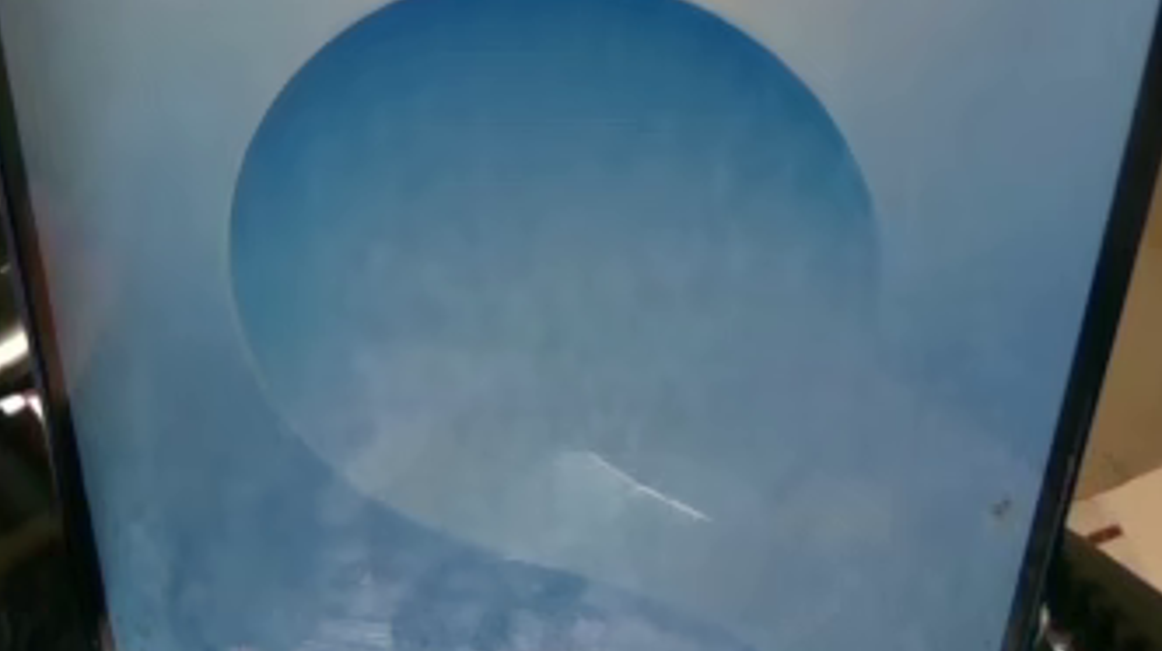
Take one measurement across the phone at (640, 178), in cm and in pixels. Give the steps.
Actual span ≈ 7.6 cm
Endpoints: (5, 178), (1149, 178)
Span in pixels = 1149 − 5 = 1144 px
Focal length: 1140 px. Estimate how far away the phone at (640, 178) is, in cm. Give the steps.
Depth = focal length × actual span / span in pixels = 1140 × 7.6 / 1144 = 7.6 cm
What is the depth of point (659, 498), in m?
0.085
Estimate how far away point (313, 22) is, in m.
0.072
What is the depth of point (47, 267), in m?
0.080
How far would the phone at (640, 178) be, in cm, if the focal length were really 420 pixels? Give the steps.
Depth = focal length × actual span / span in pixels = 420 × 7.6 / 1144 = 2.8 cm
